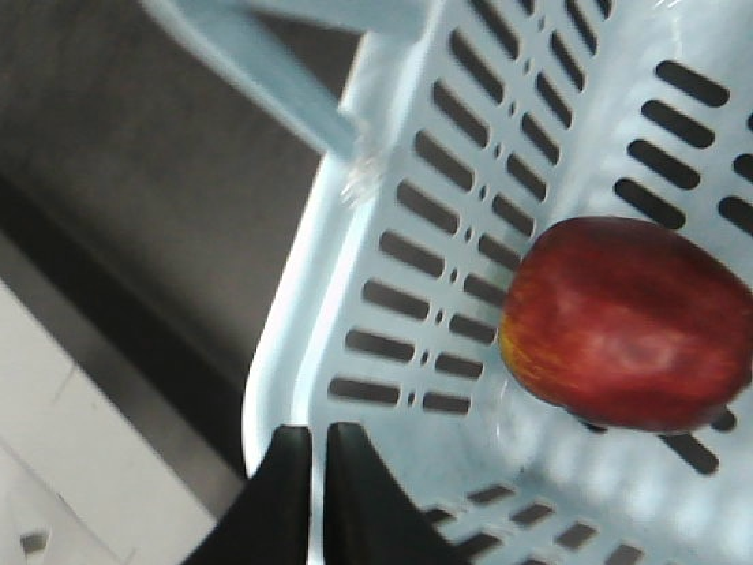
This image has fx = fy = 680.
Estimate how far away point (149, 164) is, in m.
0.502
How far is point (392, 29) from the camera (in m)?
0.184
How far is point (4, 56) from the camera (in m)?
0.682
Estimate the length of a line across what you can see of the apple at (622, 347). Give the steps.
True size ~ 7.0 cm
Opposite edges: (588, 419), (677, 235)
Size in the image = sqrt((677 - 588)**2 + (419 - 235)**2) = 204 px
